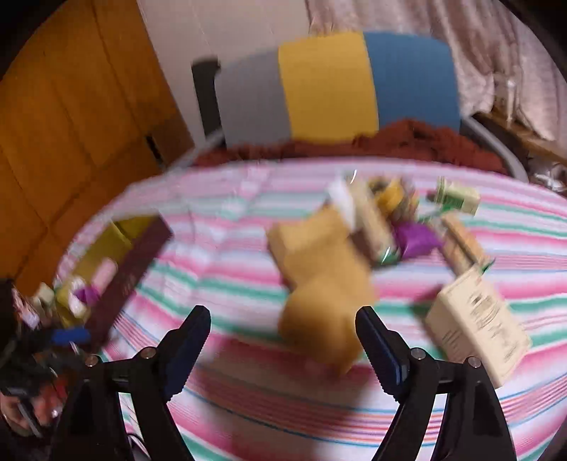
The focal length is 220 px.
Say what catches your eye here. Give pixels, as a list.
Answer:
- sponges (319,277)
- beige box (478,319)

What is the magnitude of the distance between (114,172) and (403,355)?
135.7 cm

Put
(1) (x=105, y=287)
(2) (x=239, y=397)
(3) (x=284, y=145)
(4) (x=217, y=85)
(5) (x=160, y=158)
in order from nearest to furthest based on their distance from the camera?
(2) (x=239, y=397), (1) (x=105, y=287), (3) (x=284, y=145), (4) (x=217, y=85), (5) (x=160, y=158)

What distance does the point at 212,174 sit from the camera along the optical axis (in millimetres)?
517

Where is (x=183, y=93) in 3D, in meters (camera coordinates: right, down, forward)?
(-0.691, -1.086, 1.128)

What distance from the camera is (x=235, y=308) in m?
0.233

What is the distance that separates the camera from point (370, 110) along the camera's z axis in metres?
0.704

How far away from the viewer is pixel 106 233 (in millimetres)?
448

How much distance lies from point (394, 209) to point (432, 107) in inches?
30.95

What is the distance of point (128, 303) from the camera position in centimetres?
28.5

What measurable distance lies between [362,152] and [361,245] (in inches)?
10.97

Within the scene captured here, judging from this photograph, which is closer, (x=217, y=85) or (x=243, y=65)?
(x=243, y=65)

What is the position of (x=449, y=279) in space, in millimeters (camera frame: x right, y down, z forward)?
(185, 35, 187)

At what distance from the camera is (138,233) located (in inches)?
17.63

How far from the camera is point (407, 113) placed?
650 millimetres

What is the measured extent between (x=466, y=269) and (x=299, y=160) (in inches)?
15.12

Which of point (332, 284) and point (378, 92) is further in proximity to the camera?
point (378, 92)

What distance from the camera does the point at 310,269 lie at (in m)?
0.199
